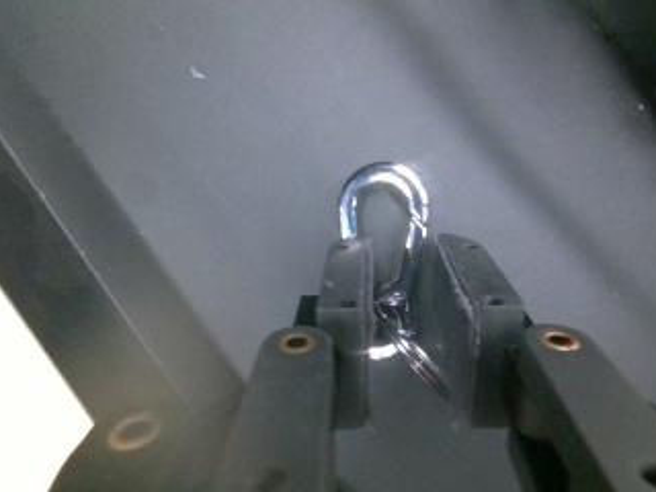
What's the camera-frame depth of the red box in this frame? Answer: I don't see the red box anywhere in the frame.
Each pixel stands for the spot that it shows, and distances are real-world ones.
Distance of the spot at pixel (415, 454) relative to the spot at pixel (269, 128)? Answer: about 95 mm
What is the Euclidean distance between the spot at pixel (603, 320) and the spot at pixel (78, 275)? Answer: about 140 mm
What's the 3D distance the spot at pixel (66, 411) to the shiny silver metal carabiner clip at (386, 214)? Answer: about 105 mm
